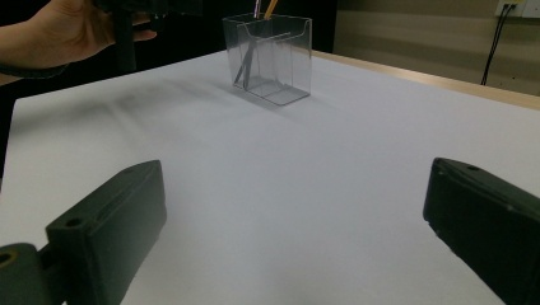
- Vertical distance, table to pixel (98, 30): 4 in.
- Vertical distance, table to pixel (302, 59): 2 in.
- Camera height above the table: 6 in.
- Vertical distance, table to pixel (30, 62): 3 in.
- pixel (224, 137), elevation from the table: 0 in.
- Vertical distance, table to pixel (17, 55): 4 in.
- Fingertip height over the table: 3 in.
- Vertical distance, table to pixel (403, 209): 0 in.
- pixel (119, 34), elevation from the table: 4 in.
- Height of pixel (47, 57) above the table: 3 in.
